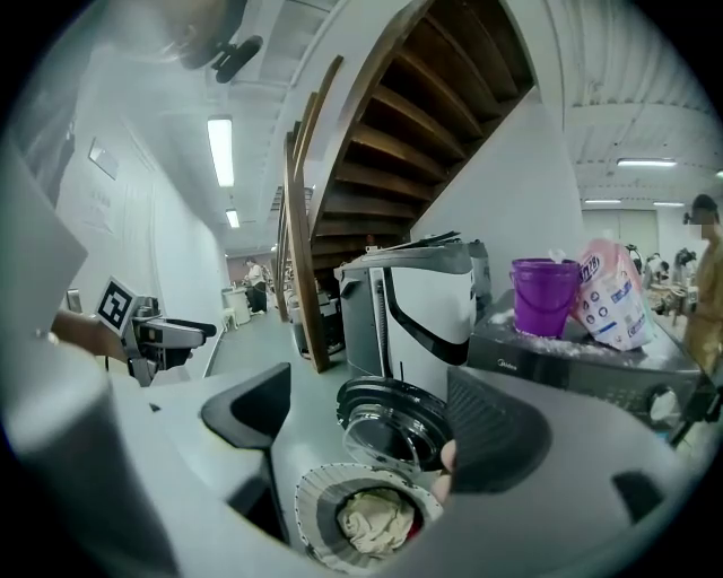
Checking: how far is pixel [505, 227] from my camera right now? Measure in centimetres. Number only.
122.9

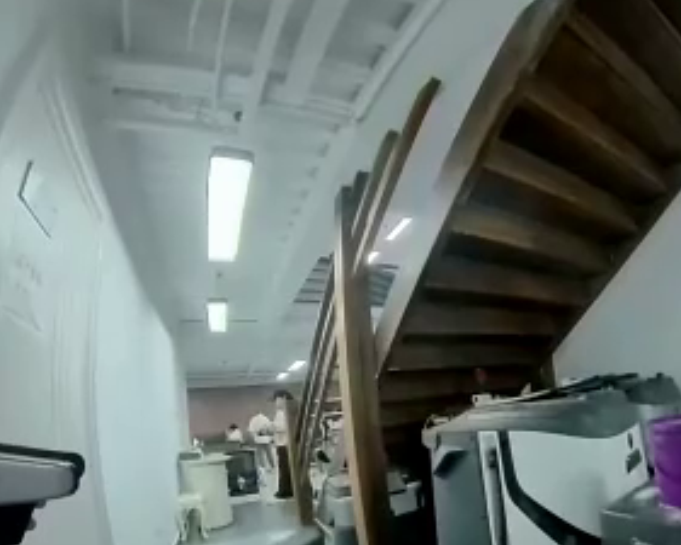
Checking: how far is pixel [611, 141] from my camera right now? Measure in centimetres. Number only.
127.1

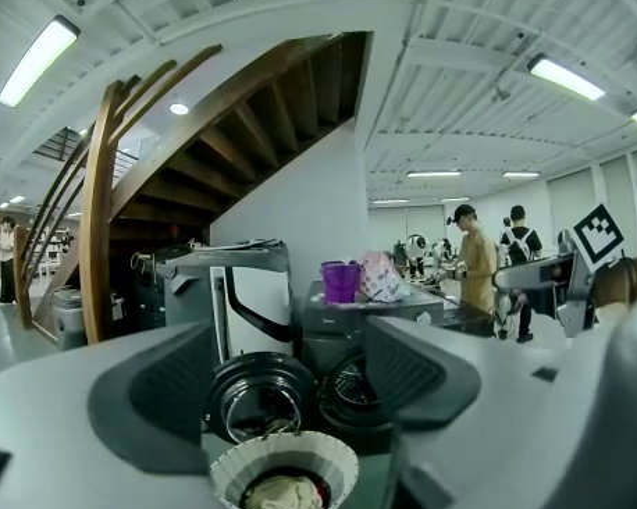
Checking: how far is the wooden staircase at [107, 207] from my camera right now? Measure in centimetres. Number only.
96.8

